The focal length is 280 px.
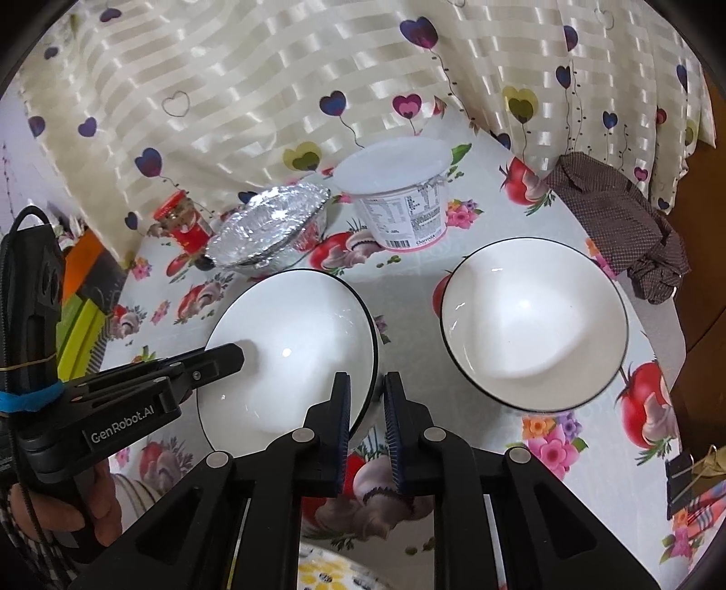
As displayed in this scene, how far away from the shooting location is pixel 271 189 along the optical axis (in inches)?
15.35

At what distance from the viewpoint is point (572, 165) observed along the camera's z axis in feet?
1.235

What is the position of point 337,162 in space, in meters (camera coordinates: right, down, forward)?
(-0.045, -0.272, 0.469)

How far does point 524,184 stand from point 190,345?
17.68 inches

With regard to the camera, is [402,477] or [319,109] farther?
[319,109]

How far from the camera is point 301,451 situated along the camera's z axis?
0.234 ft

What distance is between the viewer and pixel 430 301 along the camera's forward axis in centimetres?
23.9

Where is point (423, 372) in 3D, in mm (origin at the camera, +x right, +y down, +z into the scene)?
(46, 48, 203)

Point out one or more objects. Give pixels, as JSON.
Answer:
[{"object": "brown cloth", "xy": [622, 227]}]

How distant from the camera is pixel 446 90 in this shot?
0.354 meters

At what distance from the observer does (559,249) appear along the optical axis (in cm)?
15.2

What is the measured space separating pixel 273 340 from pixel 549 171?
59.0cm

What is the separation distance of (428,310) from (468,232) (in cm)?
10.7

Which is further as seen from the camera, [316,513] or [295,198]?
[295,198]

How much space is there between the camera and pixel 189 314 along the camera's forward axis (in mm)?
358

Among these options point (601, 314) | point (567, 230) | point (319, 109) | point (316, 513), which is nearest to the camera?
point (601, 314)

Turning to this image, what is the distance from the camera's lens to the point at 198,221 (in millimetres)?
367

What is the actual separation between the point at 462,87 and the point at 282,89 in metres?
0.294
